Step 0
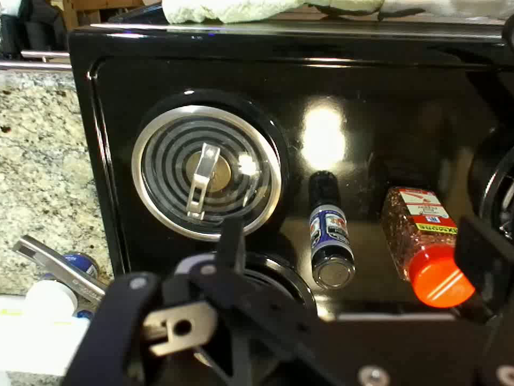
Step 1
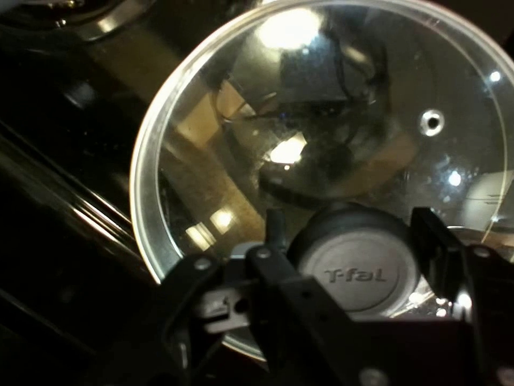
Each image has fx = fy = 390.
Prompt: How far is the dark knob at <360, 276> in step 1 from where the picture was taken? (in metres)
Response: roughly 0.157 meters

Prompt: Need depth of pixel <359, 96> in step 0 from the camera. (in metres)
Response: roughly 0.419 meters

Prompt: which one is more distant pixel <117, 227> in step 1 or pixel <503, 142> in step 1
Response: pixel <117, 227> in step 1

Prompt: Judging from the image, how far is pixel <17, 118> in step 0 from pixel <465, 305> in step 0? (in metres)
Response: roughly 0.730 meters

